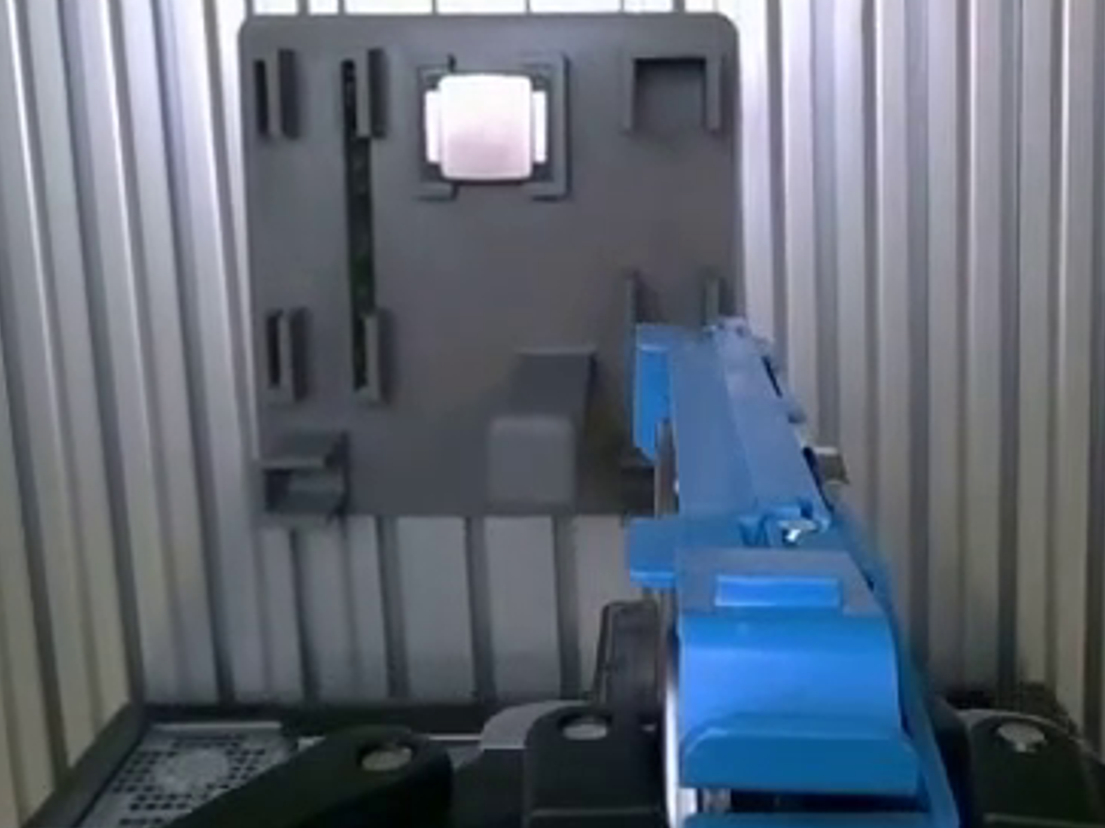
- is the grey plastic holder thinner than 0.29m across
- Yes.
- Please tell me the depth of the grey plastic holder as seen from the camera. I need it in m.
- Approx. 0.507m.
